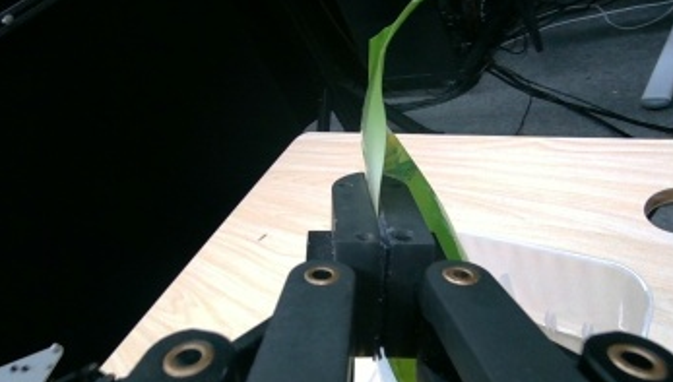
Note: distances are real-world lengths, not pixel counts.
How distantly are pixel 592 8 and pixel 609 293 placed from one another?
70.80 inches

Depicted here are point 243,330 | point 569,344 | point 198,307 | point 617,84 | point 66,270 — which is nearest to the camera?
point 569,344

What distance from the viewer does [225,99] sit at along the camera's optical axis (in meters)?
1.338

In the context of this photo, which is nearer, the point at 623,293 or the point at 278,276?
the point at 623,293

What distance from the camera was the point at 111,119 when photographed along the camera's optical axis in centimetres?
107.0

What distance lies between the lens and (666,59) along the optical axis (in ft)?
4.013

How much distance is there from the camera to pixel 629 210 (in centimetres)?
36.8

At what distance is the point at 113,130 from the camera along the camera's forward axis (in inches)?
42.32

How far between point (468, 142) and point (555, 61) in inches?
49.47

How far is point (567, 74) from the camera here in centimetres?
145.3

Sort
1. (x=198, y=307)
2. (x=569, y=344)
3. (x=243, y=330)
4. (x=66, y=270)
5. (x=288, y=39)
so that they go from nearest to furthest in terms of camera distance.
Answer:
(x=569, y=344) < (x=243, y=330) < (x=198, y=307) < (x=66, y=270) < (x=288, y=39)

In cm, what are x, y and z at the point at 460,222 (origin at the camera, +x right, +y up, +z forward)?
(13.0, -3.2, 44.7)

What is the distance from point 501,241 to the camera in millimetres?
298

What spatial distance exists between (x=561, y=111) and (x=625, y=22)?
1.615 feet

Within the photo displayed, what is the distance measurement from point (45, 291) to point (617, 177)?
114.1cm

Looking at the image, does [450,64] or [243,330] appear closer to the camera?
[243,330]

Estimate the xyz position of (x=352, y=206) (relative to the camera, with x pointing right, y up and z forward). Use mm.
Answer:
(3, -3, 95)

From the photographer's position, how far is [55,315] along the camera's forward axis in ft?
3.281

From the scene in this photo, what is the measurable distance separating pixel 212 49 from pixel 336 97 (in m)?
0.575

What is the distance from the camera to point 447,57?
159.8 cm

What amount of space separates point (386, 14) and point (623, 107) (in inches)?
32.53

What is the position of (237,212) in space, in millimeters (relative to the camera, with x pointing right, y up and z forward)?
(-159, -34, 675)
